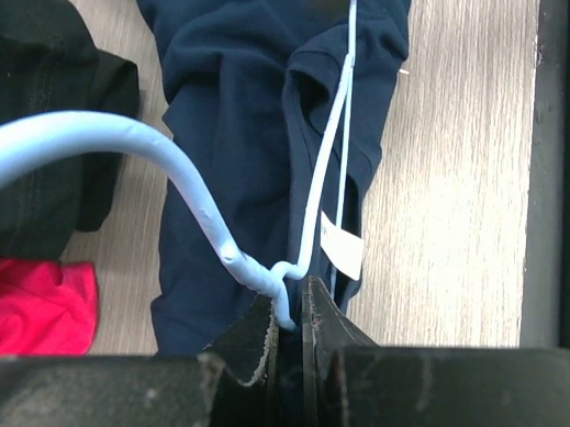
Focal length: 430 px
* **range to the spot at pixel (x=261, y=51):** 11.1 in
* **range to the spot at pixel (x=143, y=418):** 1.2 in
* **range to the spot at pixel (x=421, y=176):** 12.3 in
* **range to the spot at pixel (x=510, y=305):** 11.2 in
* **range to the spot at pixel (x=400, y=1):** 12.3 in
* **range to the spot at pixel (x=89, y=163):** 13.2 in
